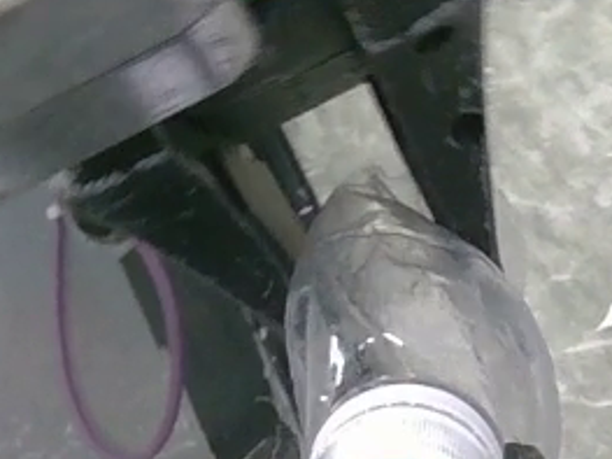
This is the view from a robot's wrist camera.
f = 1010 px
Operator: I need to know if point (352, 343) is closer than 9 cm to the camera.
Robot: no
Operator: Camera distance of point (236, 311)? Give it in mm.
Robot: approx. 580 mm
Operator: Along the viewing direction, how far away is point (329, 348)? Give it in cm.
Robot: approx. 18.0 cm
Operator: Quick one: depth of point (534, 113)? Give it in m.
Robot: approx. 0.514 m
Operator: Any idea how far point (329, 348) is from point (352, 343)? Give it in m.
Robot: approx. 0.006 m
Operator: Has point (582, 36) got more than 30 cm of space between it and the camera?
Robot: yes
